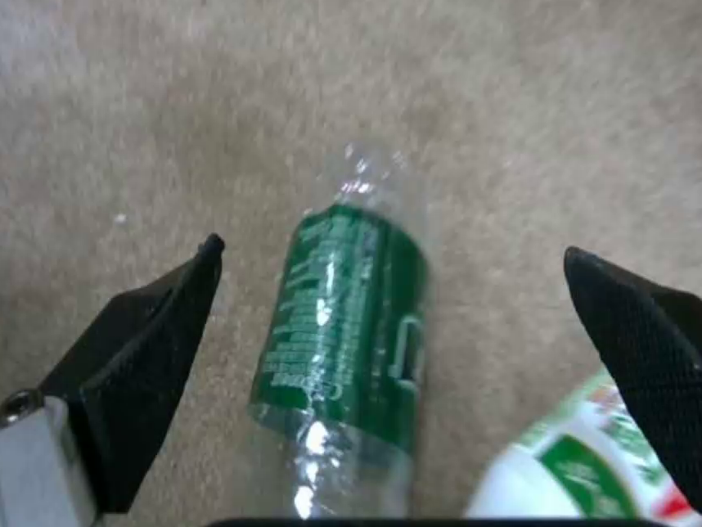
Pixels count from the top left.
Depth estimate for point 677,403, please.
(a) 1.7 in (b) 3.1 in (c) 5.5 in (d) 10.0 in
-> b
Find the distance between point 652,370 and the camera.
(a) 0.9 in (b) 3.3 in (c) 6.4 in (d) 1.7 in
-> b
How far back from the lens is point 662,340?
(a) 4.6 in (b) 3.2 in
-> b
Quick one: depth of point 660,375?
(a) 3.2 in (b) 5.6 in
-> a
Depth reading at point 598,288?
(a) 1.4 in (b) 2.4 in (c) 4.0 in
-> c
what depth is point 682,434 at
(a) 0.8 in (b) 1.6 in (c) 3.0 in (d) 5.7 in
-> c
